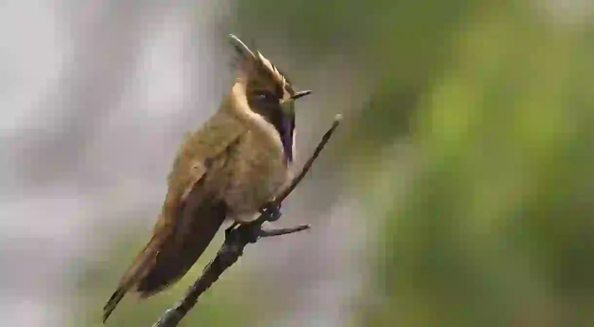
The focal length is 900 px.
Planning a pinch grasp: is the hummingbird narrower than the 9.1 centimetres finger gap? Yes
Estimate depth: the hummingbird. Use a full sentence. In this image, the depth of the hummingbird is roughly 30.2 centimetres.
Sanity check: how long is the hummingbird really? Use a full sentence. Tip to tip, the hummingbird measures about 10.3 centimetres.
